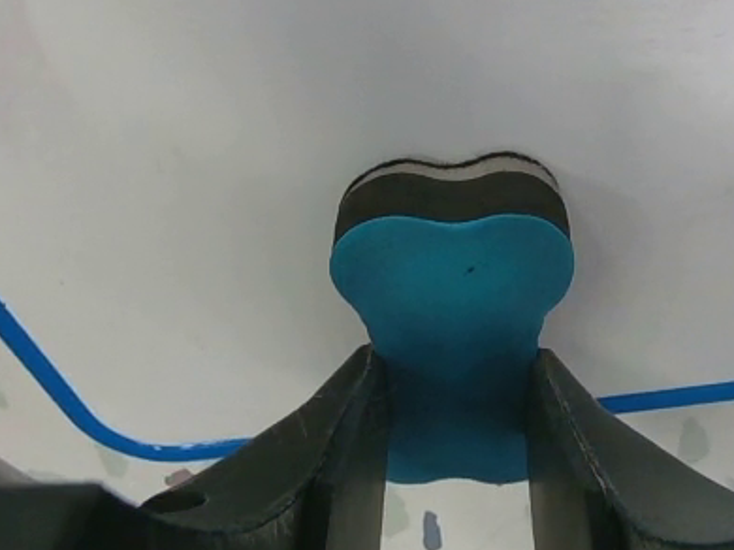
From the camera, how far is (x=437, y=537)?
23.8 cm

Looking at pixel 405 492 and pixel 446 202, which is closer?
pixel 446 202

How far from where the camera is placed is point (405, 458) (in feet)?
0.500

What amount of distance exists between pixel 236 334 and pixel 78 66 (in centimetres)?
6.1

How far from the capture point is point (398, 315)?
0.412 ft

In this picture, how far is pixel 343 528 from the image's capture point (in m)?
0.087

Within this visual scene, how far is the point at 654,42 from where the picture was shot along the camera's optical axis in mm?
112

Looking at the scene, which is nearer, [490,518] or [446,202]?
[446,202]

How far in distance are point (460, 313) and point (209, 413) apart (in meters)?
0.080

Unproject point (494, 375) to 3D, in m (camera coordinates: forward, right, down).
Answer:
(0.134, 0.023, 0.019)

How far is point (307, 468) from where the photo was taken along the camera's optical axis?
0.088 m

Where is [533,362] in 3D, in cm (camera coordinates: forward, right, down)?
(13.2, 3.0, 1.6)

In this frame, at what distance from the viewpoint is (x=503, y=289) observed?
0.120m

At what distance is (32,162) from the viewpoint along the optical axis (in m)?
0.143

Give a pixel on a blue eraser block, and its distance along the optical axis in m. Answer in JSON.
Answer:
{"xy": [450, 294], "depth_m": 0.121}

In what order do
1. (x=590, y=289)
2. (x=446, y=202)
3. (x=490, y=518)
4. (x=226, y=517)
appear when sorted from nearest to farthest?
(x=226, y=517) < (x=446, y=202) < (x=590, y=289) < (x=490, y=518)

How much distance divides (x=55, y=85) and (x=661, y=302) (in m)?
0.118

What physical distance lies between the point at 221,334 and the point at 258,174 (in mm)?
42
